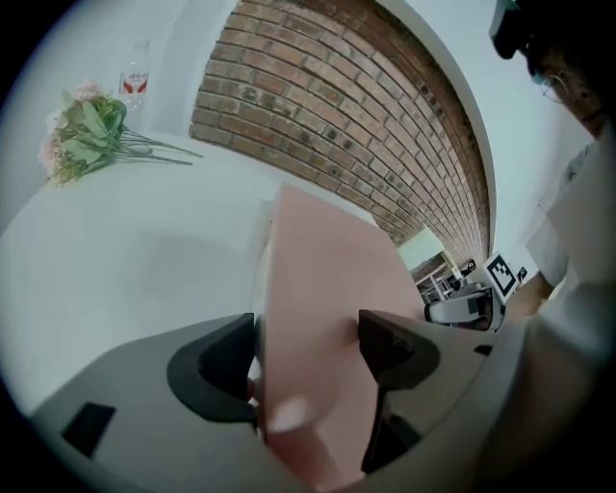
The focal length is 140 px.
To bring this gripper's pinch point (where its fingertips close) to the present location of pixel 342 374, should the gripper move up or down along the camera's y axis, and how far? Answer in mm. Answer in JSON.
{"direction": "down", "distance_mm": 23}

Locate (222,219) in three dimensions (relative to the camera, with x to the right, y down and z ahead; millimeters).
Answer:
(-115, -34, 179)

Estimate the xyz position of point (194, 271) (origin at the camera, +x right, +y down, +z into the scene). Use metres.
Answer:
(-0.113, 0.027, 0.122)

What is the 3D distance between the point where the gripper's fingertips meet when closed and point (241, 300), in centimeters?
7.8

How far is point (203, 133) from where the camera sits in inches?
15.22

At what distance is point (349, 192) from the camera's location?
0.666 meters

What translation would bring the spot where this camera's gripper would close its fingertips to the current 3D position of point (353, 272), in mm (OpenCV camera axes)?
(29, -30, 5)

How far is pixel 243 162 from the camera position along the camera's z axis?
297mm

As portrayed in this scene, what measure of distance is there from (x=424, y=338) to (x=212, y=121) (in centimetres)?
68.8

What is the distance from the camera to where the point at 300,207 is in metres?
0.132

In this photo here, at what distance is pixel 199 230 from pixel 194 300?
0.085 meters

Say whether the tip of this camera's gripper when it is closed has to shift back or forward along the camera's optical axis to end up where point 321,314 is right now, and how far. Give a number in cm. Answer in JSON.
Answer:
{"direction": "back", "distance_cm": 2.4}

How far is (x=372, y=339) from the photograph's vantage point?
0.069 meters

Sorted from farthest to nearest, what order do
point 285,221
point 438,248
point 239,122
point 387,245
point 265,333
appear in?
point 438,248, point 239,122, point 387,245, point 285,221, point 265,333

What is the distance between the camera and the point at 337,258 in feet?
0.379

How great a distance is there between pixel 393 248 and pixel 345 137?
1.705 ft

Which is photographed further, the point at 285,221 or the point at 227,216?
the point at 227,216

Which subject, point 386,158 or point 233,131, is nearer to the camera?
point 233,131

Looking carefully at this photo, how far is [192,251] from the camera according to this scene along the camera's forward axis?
0.131 metres

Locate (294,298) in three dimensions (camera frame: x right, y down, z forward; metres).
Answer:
(-0.009, 0.033, 0.083)

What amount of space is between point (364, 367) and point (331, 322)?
3.9 centimetres

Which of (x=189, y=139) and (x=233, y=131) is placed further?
(x=233, y=131)

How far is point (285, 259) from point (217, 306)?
0.087 metres

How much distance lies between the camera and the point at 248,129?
0.416m

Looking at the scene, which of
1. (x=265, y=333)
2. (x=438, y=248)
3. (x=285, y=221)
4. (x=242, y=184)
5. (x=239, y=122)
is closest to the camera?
(x=265, y=333)

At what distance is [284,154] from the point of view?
1.662 feet

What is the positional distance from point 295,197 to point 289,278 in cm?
8.2
